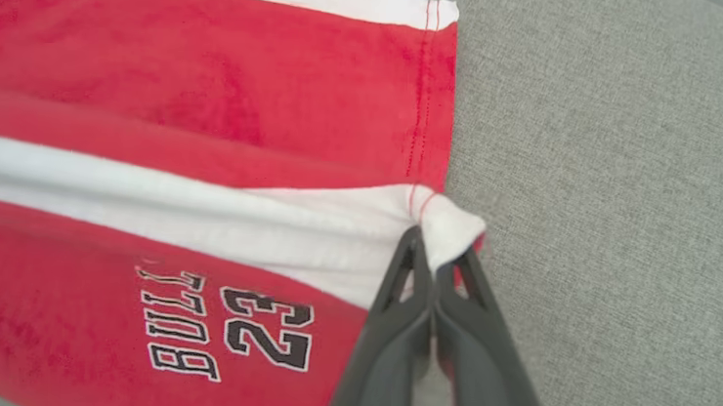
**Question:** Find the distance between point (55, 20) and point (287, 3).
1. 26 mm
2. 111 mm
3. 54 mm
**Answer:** 2

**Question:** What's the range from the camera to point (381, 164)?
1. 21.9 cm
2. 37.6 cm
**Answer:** 1

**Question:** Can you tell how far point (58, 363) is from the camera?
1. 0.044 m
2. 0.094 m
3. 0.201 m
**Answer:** 3

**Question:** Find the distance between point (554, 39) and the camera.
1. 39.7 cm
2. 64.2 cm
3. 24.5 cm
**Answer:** 3

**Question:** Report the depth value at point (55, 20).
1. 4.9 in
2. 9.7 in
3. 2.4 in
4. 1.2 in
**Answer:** 2

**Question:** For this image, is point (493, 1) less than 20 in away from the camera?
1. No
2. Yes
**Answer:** 2

